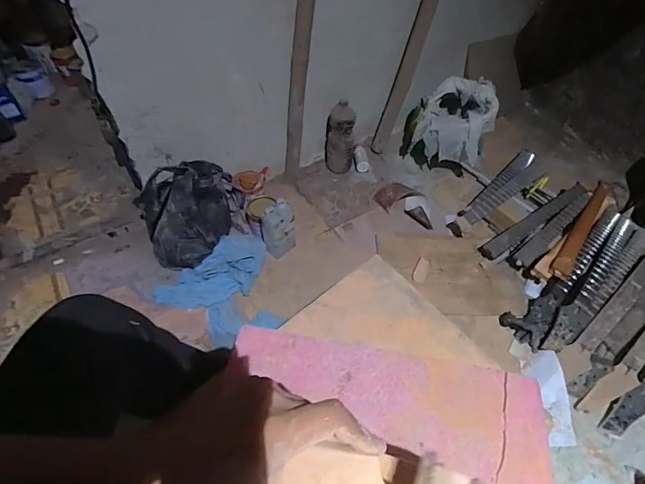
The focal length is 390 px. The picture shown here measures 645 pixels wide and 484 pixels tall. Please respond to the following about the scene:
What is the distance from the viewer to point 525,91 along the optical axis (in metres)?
1.872

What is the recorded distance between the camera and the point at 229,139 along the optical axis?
1398 millimetres

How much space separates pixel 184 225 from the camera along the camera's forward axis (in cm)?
117.2

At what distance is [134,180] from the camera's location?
4.841ft

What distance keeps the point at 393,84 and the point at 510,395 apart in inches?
48.59

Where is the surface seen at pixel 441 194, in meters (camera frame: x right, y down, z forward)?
(0.491, -0.197, 1.533)

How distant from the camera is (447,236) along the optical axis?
1383 millimetres

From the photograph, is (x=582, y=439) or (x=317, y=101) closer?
(x=582, y=439)

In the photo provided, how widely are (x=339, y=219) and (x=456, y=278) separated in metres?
0.476

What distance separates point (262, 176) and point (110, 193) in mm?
549

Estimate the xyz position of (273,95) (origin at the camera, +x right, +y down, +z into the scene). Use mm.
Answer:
(-162, -510, 1347)

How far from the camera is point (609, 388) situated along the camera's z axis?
1.005 metres

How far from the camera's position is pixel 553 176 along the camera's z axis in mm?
1567

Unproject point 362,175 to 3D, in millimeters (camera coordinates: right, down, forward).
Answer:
(174, -279, 1583)

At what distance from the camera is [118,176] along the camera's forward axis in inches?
59.65

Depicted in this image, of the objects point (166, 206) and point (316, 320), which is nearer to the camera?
point (316, 320)

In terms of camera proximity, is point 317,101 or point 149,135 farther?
point 317,101

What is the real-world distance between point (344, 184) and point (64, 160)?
1.060 m

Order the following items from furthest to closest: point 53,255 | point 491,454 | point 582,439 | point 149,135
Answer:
point 53,255 → point 149,135 → point 582,439 → point 491,454

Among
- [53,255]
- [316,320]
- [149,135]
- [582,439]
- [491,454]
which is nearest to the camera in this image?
[491,454]

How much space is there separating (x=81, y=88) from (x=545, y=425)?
82.48 inches

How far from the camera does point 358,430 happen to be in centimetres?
26.8

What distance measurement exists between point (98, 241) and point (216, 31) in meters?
0.763
